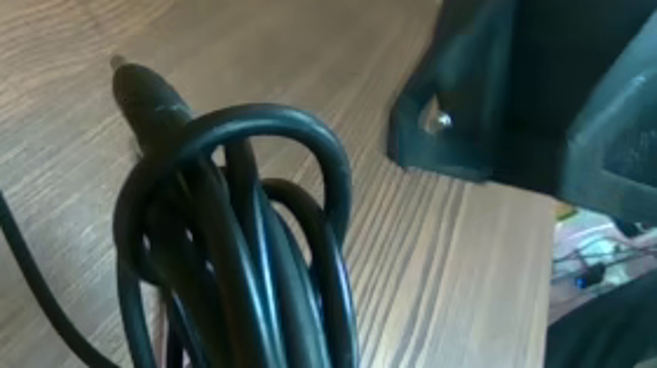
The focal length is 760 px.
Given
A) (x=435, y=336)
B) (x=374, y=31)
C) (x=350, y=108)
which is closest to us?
(x=435, y=336)

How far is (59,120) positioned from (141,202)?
27.2 centimetres

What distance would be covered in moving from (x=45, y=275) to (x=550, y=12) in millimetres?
206

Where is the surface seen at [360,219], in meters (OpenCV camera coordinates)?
(0.021, 0.024, 0.498)

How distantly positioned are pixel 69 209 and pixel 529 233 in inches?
20.38

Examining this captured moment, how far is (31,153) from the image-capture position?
1.031 ft

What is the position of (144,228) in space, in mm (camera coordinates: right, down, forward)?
(-20, 5, 82)

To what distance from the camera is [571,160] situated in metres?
0.17

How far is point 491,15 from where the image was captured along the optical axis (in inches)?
8.68

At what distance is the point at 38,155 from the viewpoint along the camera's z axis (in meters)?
0.32

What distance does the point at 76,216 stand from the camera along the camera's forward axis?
318mm

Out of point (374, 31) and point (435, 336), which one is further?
point (374, 31)

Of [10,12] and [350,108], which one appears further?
[350,108]

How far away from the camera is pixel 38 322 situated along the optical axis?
28.2 cm

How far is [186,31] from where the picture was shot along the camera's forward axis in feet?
1.43

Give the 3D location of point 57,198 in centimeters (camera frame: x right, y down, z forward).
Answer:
(-11.2, 0.6, 31.5)

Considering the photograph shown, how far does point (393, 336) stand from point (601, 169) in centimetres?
30.5

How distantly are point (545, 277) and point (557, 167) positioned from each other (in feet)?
1.90

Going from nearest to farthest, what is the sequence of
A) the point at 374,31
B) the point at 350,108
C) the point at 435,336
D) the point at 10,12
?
the point at 10,12 → the point at 435,336 → the point at 350,108 → the point at 374,31

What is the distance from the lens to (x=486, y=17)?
218 mm

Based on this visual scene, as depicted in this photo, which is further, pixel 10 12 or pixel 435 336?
pixel 435 336

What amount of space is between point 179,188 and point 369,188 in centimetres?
44.9

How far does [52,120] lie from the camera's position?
1.088 ft
